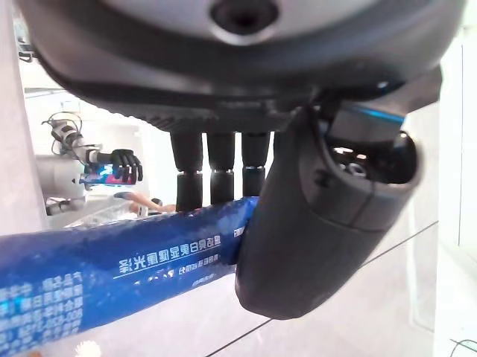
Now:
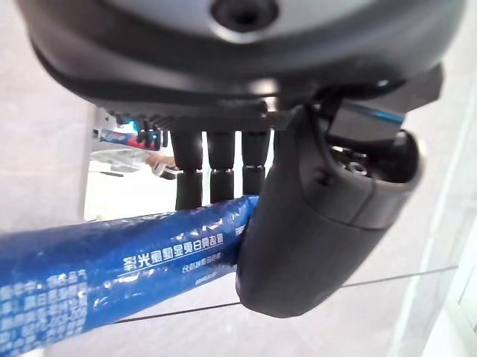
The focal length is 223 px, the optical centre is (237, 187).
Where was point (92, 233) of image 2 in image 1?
on the gripper
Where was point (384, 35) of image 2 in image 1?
on the gripper
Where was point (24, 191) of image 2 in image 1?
hidden
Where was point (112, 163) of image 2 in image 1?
out of view
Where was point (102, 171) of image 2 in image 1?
out of view
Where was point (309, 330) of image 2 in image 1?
out of view
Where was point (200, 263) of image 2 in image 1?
on the gripper
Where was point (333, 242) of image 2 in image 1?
on the gripper
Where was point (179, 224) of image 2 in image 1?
on the gripper
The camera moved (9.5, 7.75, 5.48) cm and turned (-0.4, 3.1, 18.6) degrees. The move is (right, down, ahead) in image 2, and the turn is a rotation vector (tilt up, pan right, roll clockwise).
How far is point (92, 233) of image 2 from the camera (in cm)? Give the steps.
In image 1: it moves with the camera, so can't triangulate
Estimated depth: about 5.4 cm
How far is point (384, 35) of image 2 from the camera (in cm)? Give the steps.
In image 1: it moves with the camera, so can't triangulate
Estimated depth: about 4.4 cm
